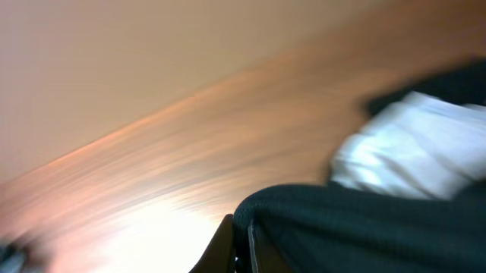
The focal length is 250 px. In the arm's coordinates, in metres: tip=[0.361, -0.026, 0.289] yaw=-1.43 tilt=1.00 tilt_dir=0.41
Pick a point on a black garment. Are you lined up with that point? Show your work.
Black garment: at (364, 227)
Spot straight below the gripper: (326, 262)
Gap right in the picture: about 0.056 m
Gap up in the picture: about 0.040 m
Picture right, in the arm's axes = (cos(yaw), sin(yaw)) = (cos(-1.43), sin(-1.43)) = (0.140, -0.990)
Picture up, in the arm's axes = (-sin(yaw), cos(yaw)) = (0.990, 0.140)
Move = gap right * picture right + gap up * picture up = 0.056 * (0.140, -0.990) + 0.040 * (0.990, 0.140) = (0.047, -0.050) m
Target = tip + move = (0.361, -0.026) + (0.047, -0.050) = (0.408, -0.076) m
Length of the move = sqrt(0.047^2 + (-0.050)^2) = 0.069 m
Lined up (within 0.02 m)? 0.069 >= 0.02, so no
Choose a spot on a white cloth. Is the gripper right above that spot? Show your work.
White cloth: at (411, 148)
Spot straight below the gripper: (326, 262)
Gap right in the picture: about 0.135 m
Gap up in the picture: about 0.135 m
Picture right, in the arm's axes = (cos(yaw), sin(yaw)) = (cos(-1.43), sin(-1.43)) = (0.140, -0.990)
Picture up, in the arm's axes = (-sin(yaw), cos(yaw)) = (0.990, 0.140)
Move = gap right * picture right + gap up * picture up = 0.135 * (0.140, -0.990) + 0.135 * (0.990, 0.140) = (0.153, -0.115) m
Target = tip + move = (0.361, -0.026) + (0.153, -0.115) = (0.514, -0.141) m
Length of the move = sqrt(0.153^2 + (-0.115)^2) = 0.191 m
Lined up (within 0.02 m)? 0.191 >= 0.02, so no
